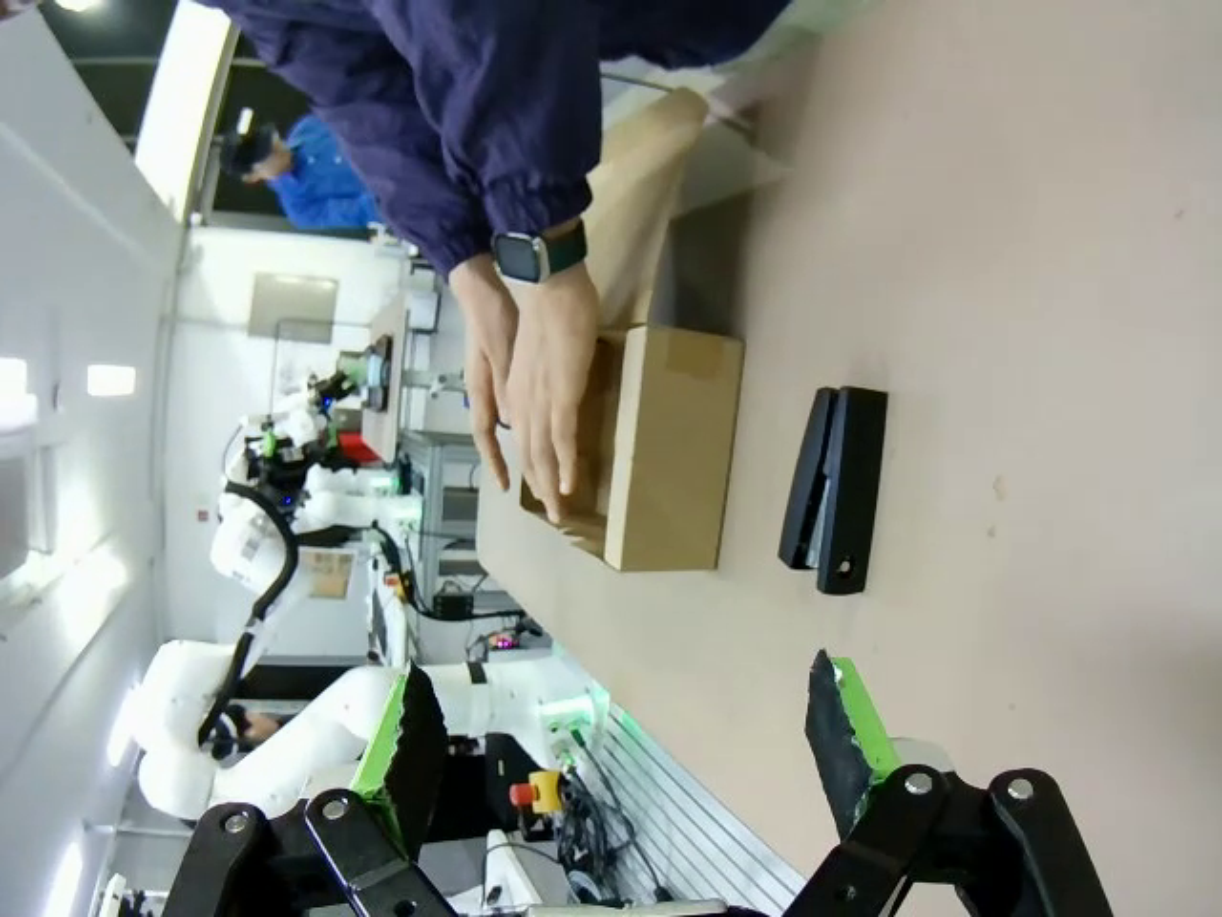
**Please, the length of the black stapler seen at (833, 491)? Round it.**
12 centimeters.

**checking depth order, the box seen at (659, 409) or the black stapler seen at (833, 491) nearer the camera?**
The black stapler.

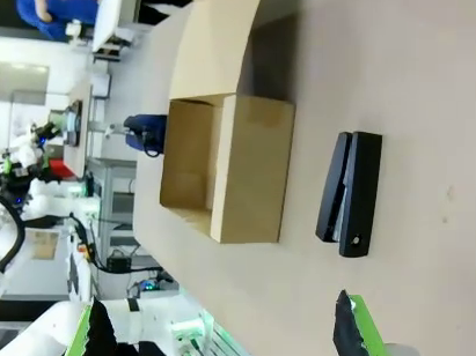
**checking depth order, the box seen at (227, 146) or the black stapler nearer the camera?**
The black stapler.

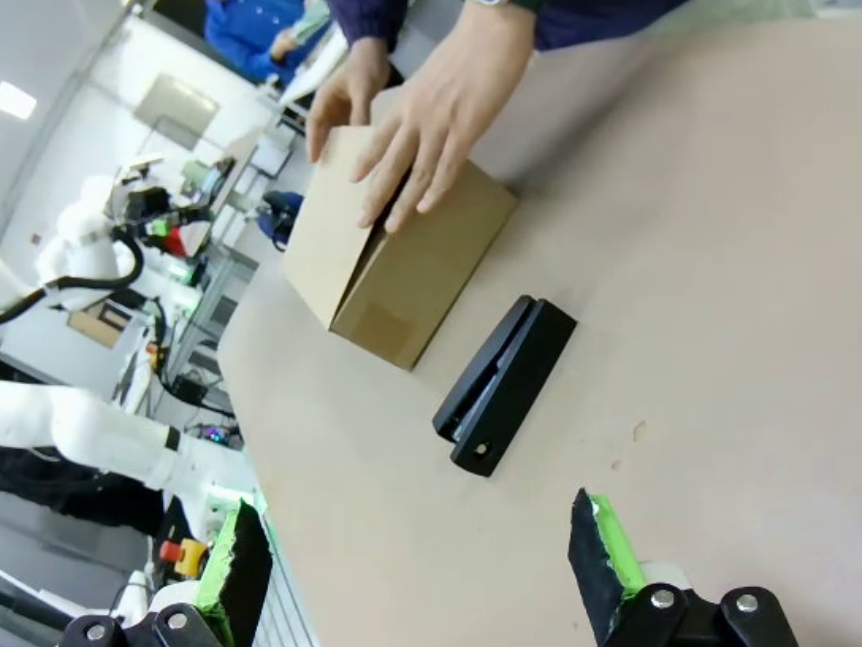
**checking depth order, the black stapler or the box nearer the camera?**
The black stapler.

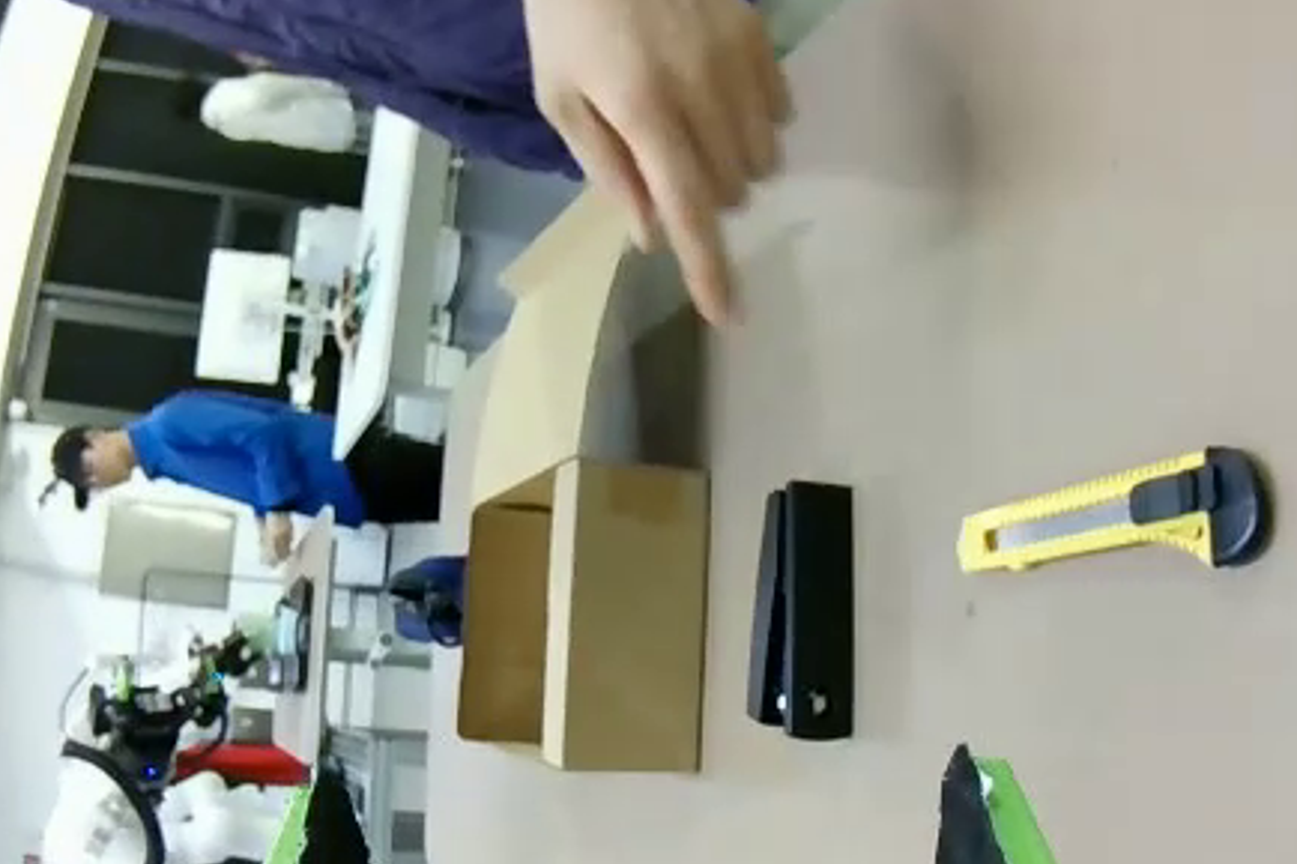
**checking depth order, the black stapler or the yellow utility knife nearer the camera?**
The yellow utility knife.

